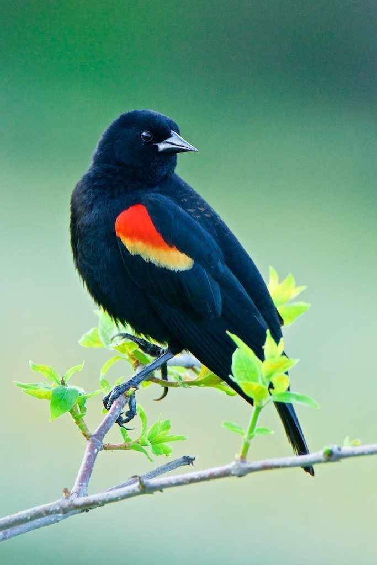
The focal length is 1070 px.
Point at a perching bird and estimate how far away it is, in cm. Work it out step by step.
Location: (166, 254)
Opposite edges: (99, 141), (311, 472)
Apparent size = √((311 - 99)² + (472 - 141)²) = 393 px
True size ≈ 20.0 cm
Distance from the camera = focal length × true size / apparent size = 1070 × 20.0 / 393 = 54.5 cm
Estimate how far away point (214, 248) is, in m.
0.536
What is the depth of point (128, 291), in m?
0.547
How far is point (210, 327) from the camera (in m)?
0.526
